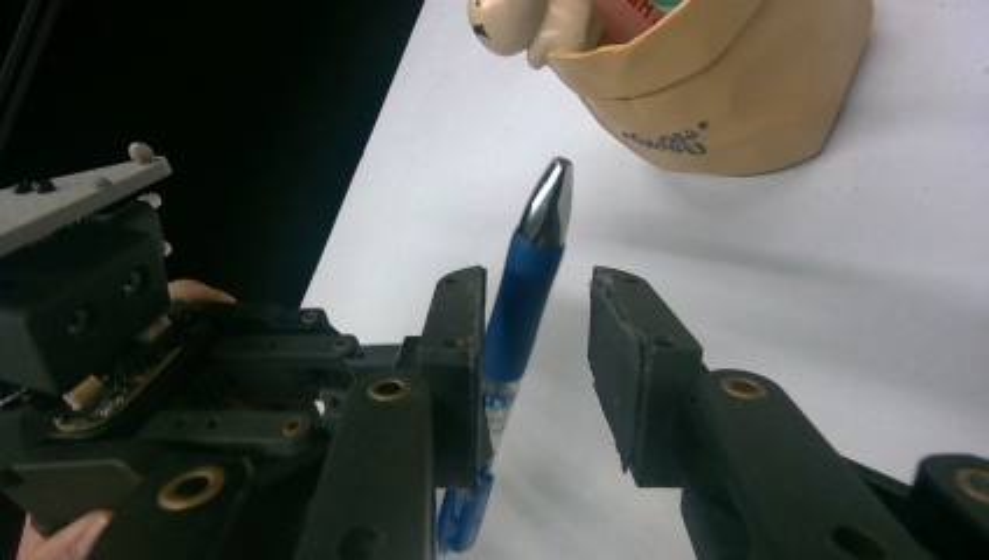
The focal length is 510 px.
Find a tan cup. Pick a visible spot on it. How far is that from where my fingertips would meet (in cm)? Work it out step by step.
Where the fingertips would meet: pixel (533, 308), depth: about 11.2 cm
Tan cup: pixel (724, 94), depth: about 13.4 cm
Forward = object depth - fingertip depth = 13.4 - 11.2 = 2.2 cm
Right of the fingertips: about 5.3 cm
Down from the fingertips: about -5.6 cm
Total distance = sqrt(forward^2 + right^2 + down^2) = sqrt(2.2^2 + 5.3^2 + (-5.6)^2) = 8.0 cm
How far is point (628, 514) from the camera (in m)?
0.170
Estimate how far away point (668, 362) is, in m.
0.074
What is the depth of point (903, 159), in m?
0.138
